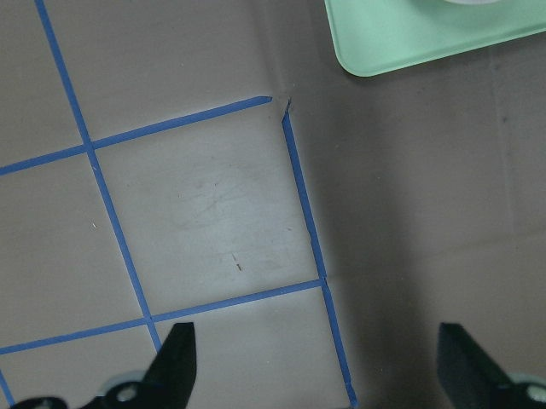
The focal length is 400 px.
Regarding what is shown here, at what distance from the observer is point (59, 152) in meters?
0.486

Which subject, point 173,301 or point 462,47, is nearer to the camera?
point 462,47

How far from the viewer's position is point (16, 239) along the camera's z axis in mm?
513

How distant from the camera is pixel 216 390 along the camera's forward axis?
54.9 centimetres

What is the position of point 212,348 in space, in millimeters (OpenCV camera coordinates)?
(-86, 194, 535)

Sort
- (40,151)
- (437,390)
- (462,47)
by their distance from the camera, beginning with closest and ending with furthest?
(462,47) → (40,151) → (437,390)

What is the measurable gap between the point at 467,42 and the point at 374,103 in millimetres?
118

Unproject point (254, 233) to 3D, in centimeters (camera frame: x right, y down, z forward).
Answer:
(-2.6, 3.5, 49.7)

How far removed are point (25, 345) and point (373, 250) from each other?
0.491 m

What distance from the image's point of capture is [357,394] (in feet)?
1.773

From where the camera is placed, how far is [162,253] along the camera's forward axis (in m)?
0.508

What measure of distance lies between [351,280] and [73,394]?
42.4 cm

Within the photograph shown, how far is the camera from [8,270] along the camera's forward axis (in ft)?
1.715

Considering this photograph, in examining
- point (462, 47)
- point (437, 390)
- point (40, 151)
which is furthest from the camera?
point (437, 390)

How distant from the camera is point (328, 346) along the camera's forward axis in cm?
52.7

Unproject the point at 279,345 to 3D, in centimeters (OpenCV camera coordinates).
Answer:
(0.5, 18.7, 52.9)

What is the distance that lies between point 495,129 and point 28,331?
654 mm

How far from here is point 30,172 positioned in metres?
0.493

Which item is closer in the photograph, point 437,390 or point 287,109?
point 287,109

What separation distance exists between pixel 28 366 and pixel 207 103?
0.447m

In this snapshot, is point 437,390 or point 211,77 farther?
point 437,390

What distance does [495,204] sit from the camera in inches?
18.72

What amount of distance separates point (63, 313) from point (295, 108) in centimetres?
41.0
